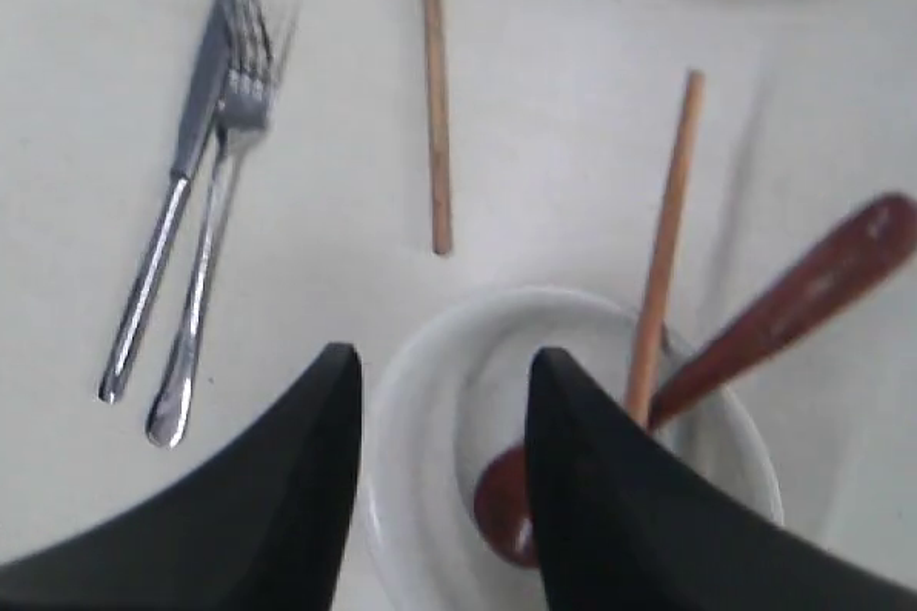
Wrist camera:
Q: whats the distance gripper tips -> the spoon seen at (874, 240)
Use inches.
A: 4.5 in, roughly.
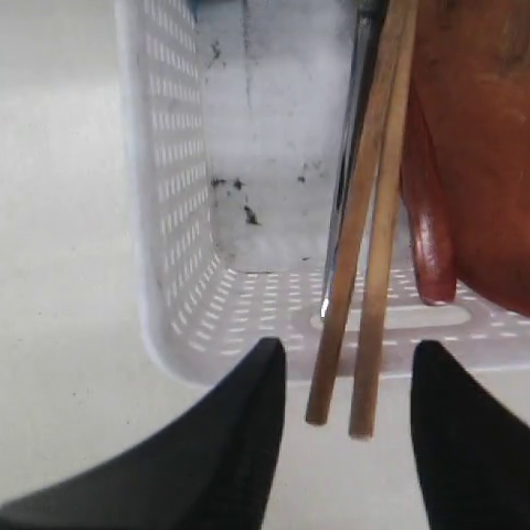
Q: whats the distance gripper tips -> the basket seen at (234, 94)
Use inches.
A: 5.8 in, roughly.
